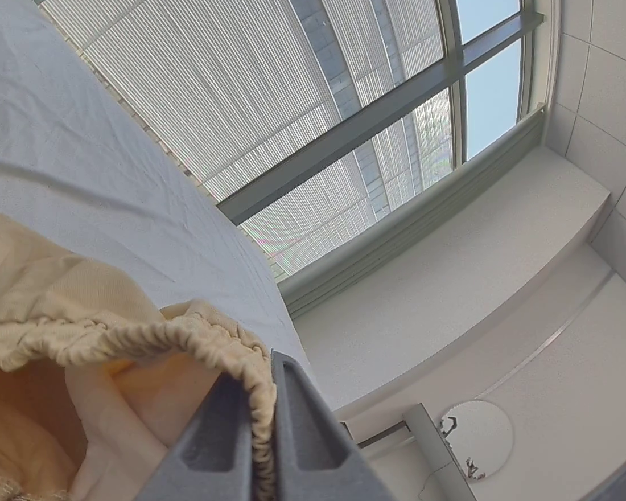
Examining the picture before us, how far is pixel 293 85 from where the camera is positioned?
126.1 cm

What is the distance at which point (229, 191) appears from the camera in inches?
60.49

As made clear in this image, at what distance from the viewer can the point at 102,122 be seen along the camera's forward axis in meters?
0.633

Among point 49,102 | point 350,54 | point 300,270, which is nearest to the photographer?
point 49,102

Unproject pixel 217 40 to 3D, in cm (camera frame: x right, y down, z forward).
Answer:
(-35.4, -82.7, 93.7)

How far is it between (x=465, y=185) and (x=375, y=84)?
1.159 metres

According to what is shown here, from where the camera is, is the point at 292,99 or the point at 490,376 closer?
the point at 292,99

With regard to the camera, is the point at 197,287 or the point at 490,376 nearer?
the point at 197,287

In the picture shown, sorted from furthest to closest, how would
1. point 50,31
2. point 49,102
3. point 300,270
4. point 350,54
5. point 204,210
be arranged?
point 300,270
point 350,54
point 204,210
point 50,31
point 49,102

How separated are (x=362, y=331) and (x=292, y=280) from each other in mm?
651

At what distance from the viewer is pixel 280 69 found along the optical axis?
116.6 cm

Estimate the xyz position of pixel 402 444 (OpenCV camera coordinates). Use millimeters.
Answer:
(782, 1600, 2263)

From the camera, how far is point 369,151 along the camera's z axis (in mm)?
1680

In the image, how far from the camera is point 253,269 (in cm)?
135.7

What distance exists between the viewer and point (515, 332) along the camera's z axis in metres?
2.357

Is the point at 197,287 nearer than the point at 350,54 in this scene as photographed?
Yes

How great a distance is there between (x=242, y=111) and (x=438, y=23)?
49.81 inches

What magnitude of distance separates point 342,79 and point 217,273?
1141 mm

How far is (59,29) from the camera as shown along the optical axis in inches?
23.75

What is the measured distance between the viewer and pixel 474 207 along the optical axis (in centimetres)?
237.0

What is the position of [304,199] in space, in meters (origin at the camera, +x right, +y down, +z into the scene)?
(-0.044, -0.294, 1.707)

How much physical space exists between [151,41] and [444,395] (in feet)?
9.841

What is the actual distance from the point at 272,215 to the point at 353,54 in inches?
38.18
